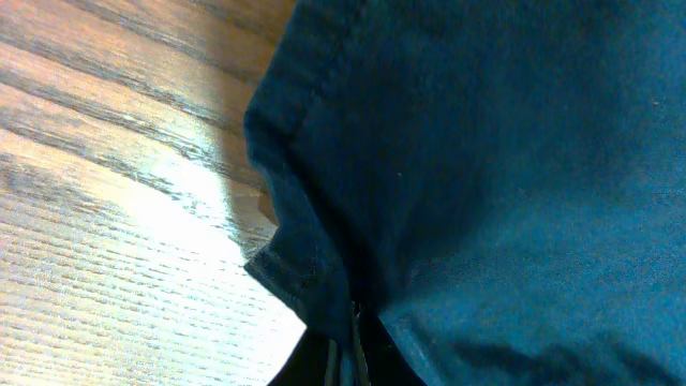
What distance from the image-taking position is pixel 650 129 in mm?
83

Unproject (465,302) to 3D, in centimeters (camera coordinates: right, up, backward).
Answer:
(3.5, -3.2, -10.1)

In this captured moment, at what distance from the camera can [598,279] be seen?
100 millimetres

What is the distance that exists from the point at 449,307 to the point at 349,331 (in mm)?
39

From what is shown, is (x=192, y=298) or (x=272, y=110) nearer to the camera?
(x=272, y=110)

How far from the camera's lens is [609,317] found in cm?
10.8

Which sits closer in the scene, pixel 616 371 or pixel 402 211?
pixel 402 211

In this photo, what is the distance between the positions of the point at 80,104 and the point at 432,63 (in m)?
0.080

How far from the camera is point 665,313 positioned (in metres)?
0.109

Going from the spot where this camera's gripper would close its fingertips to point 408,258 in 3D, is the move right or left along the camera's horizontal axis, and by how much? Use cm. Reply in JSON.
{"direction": "right", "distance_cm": 1.8}

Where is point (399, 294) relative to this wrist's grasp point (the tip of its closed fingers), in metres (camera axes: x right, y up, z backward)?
(0.016, 0.005, -0.003)

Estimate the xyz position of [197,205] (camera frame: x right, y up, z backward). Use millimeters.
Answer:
(-39, -3, -91)

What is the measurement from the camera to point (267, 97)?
0.256 ft

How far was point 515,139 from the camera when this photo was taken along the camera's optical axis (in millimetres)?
83

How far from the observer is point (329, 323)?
0.077m

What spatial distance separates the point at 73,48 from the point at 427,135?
0.263 ft

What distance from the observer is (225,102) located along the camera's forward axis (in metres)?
0.081

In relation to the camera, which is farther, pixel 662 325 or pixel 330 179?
pixel 662 325

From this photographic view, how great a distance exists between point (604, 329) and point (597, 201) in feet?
0.164

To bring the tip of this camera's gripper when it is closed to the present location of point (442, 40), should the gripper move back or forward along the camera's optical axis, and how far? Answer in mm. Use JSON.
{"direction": "back", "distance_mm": 21}

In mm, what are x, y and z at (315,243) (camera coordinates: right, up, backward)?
(-8, -13, -89)

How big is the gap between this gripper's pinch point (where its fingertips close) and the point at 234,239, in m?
0.036

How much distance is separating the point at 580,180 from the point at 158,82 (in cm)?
10.4

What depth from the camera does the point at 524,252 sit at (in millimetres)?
94

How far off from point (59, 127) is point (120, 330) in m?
0.063
